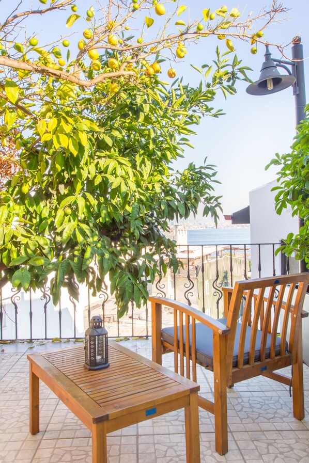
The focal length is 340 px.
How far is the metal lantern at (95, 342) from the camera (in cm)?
171.8
